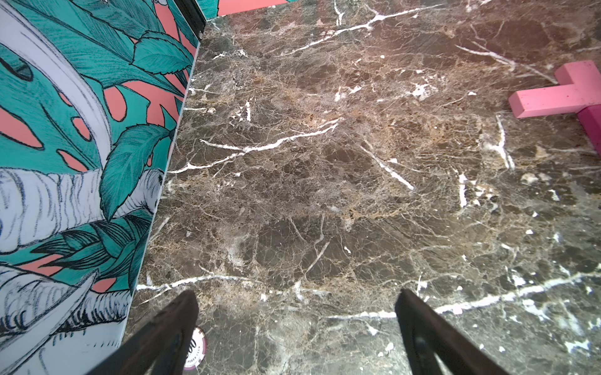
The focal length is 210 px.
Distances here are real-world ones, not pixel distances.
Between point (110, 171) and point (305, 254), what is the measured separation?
0.986 feet

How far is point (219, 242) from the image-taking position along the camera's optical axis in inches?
11.32

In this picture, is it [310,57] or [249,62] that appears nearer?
[310,57]

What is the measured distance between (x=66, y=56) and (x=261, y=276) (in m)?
0.352

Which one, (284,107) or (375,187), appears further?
(284,107)

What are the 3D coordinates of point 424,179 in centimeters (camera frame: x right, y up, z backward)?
(16.1, 0.3, -26.2)

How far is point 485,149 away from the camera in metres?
0.260

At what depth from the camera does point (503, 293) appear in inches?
8.28

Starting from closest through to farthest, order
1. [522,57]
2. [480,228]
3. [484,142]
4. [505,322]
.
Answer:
[505,322] → [480,228] → [484,142] → [522,57]

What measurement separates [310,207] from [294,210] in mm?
22

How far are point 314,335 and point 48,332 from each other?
0.299 meters

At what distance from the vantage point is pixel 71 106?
0.261 metres

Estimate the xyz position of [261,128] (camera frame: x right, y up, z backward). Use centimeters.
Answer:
(-5.4, 8.1, -33.9)

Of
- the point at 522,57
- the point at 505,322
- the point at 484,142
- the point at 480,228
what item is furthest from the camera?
the point at 522,57

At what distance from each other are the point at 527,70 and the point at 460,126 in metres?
0.120

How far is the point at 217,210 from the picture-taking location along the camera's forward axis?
304mm

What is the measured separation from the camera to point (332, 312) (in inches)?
9.21

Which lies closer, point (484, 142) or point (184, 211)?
point (484, 142)

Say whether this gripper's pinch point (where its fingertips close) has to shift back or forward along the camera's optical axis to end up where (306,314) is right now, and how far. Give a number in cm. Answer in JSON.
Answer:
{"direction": "forward", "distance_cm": 14.3}

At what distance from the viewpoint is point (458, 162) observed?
10.28 inches

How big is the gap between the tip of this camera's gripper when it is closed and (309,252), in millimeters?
169

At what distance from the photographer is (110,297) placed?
300 mm

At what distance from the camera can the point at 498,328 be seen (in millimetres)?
202

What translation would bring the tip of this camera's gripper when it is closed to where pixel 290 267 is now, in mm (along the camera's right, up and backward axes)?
(-6, -48, -163)

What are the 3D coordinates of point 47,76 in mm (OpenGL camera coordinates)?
(-286, 114, -242)

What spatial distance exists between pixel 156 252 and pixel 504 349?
411 mm

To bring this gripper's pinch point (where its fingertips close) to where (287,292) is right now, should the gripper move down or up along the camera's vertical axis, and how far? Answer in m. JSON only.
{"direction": "down", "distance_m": 0.072}
